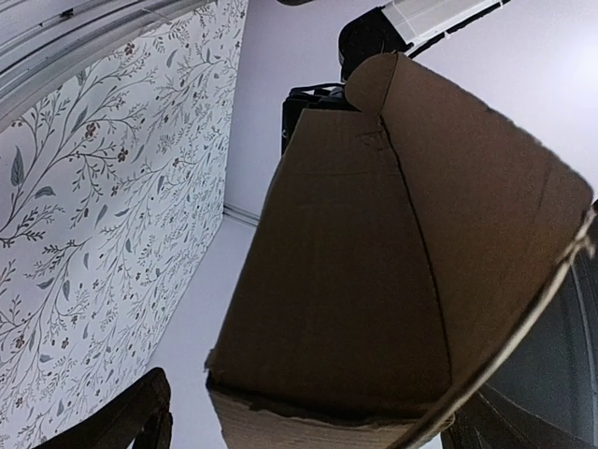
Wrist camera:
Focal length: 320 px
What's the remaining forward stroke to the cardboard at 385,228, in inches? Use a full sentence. In the pointing direction, the distance still to close between the jaws and the cardboard at 385,228 is 0.7 inches.
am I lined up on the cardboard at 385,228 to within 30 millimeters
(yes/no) no
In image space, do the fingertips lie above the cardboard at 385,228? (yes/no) No.
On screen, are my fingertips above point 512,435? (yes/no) Yes.
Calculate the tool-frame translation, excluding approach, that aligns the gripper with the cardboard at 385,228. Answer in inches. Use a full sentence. The in-plane displacement from the gripper axis to the cardboard at 385,228 amounts to 0.9 inches right and 1.9 inches up.
